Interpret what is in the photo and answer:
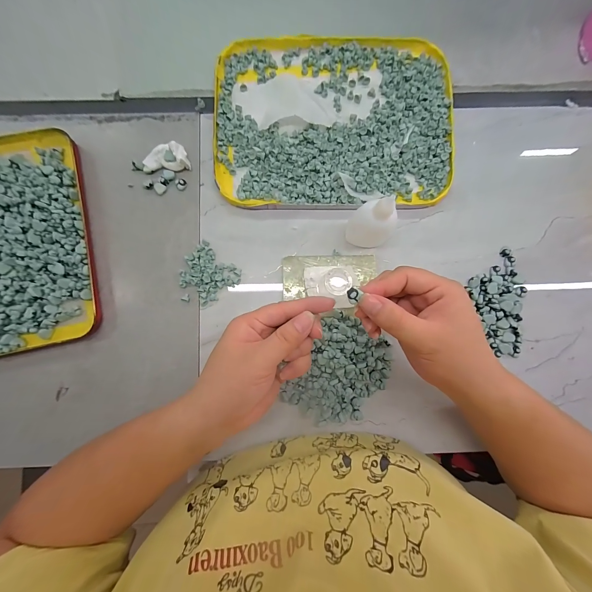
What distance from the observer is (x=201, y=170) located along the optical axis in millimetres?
305

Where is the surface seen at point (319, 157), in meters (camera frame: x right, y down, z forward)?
(0.027, -0.157, 0.291)

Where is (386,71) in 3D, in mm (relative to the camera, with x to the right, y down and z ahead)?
(108, -268, 307)

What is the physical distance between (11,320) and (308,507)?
13.83 inches

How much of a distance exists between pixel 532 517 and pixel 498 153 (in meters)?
0.38

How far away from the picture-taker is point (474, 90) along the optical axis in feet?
1.05

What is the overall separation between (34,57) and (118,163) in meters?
0.50

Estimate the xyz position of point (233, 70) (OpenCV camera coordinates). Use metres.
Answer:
(-0.075, -0.270, 0.307)

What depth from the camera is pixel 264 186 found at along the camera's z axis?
29.6 centimetres

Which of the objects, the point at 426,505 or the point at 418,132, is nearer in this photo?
the point at 426,505

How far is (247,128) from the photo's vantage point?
0.30 meters

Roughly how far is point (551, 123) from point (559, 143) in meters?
0.03

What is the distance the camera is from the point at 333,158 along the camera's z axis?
0.959ft

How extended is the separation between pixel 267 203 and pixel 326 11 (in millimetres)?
638

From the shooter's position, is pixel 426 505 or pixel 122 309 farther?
pixel 122 309

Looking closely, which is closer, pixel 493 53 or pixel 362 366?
pixel 362 366

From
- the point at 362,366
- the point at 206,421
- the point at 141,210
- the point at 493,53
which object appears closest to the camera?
the point at 206,421

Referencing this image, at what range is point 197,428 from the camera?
0.598 feet

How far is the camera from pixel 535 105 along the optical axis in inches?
12.64

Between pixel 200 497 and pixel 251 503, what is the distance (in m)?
0.05

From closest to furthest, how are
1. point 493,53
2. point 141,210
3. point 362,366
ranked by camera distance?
point 362,366, point 141,210, point 493,53

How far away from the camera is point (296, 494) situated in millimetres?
212

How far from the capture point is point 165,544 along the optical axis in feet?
0.65
